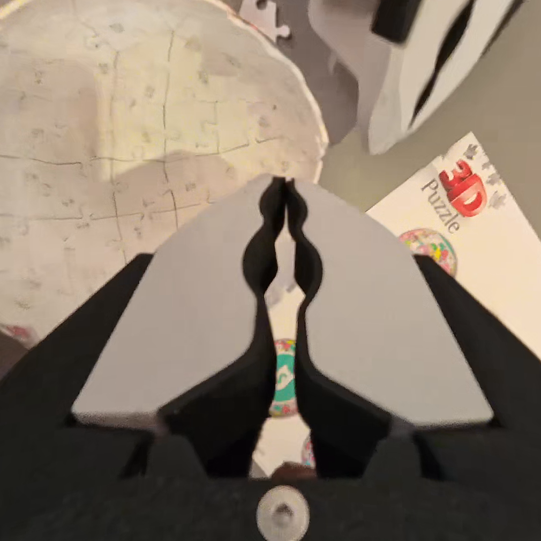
In terms of distance to the camera, which is greater: the surface at x=342, y=272 or the surface at x=152, y=96?
Of the two, the surface at x=342, y=272 and the surface at x=152, y=96, the farther is the surface at x=152, y=96.

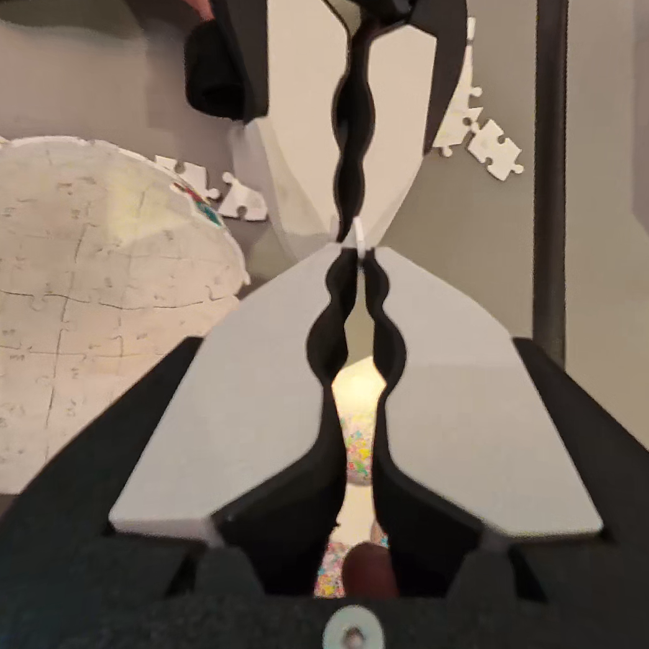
In terms of distance to the camera, which is greater: the surface at x=617, y=503 or the surface at x=636, y=166?
Of the two, the surface at x=617, y=503 and the surface at x=636, y=166, the farther is the surface at x=636, y=166.

